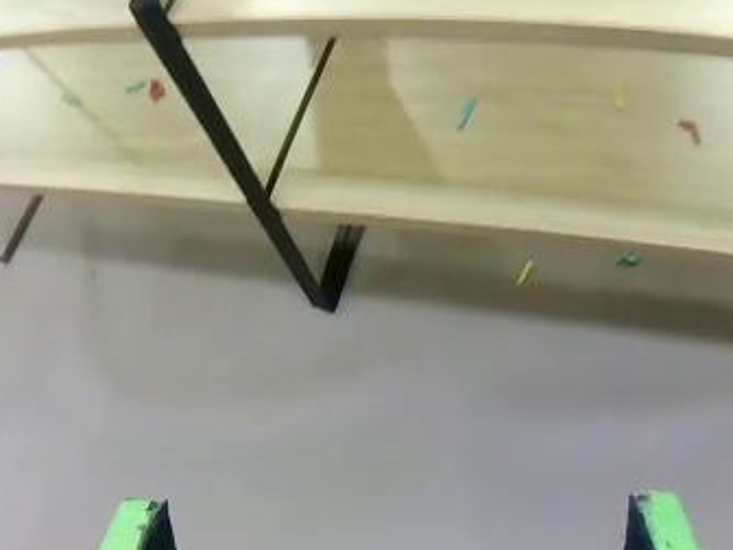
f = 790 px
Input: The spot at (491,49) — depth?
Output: 60.2 centimetres
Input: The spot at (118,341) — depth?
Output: 74.6 centimetres
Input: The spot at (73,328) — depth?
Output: 76.8 centimetres
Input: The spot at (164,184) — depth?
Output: 61.2 centimetres
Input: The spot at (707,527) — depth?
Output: 52.6 centimetres
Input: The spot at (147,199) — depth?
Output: 61.7 centimetres
